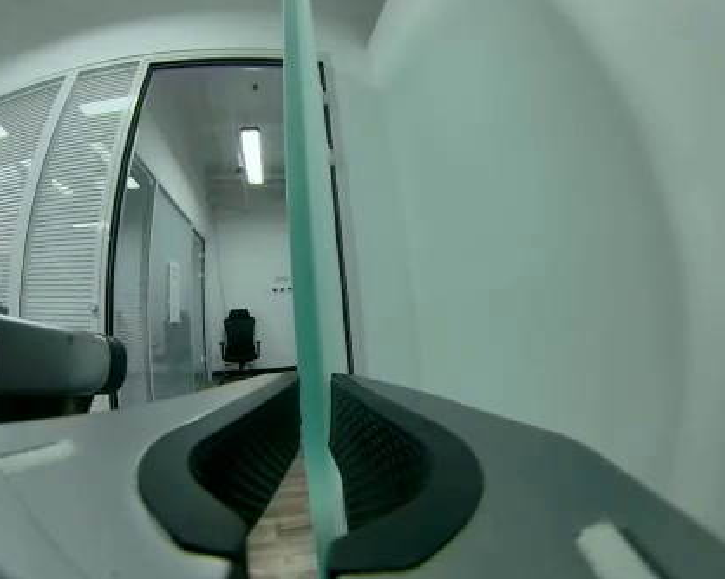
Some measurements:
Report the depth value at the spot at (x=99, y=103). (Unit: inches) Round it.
Depth: 22 in.
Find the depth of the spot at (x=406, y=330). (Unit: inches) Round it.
Roughly 34 in.
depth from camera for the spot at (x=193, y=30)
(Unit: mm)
It's 679 mm away.
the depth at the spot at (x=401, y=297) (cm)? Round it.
Roughly 87 cm.
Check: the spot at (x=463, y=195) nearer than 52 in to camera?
yes
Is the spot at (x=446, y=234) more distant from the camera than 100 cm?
no
